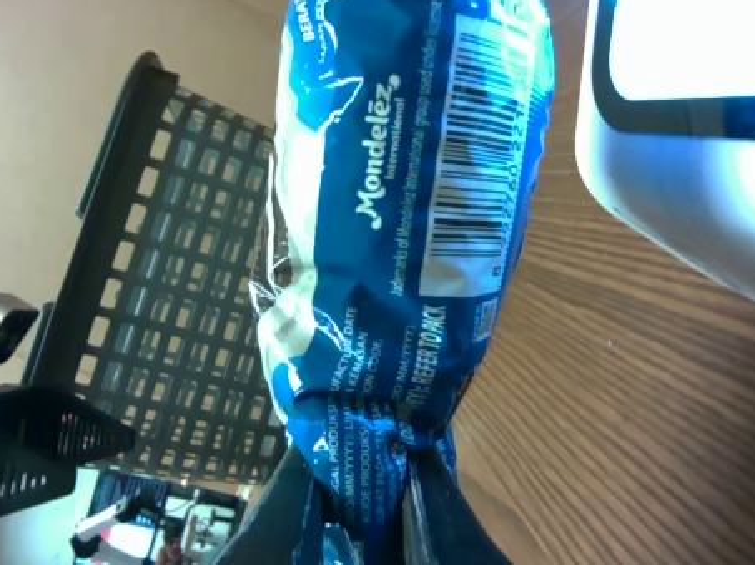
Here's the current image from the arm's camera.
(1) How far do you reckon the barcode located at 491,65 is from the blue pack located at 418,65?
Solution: Around 1.1cm
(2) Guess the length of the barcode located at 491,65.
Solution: Around 3.7cm
